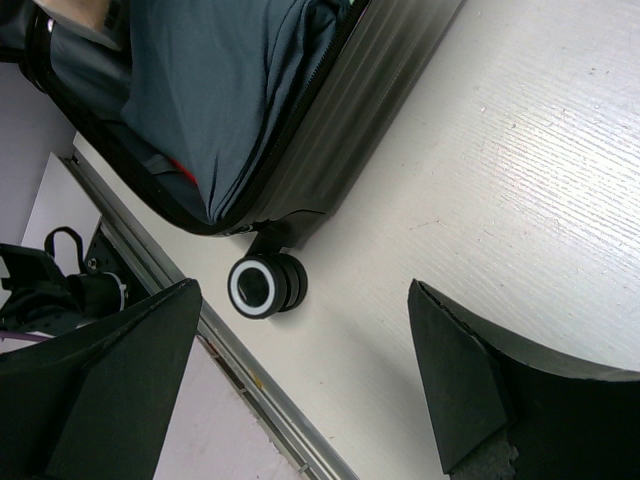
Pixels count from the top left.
d(the black wheel @ (265, 285), the surface at (462, 159)): 181 mm
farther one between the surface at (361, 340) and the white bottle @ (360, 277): No white bottle in this image
camera depth of the tabletop @ (499, 180): 272 mm
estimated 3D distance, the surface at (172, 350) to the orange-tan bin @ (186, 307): Orange-tan bin not found
the smooth dark blue-grey folded fabric @ (230, 90)/the surface at (180, 264) closer to camera: The smooth dark blue-grey folded fabric @ (230, 90)
depth at the surface at (419, 139): 305 mm
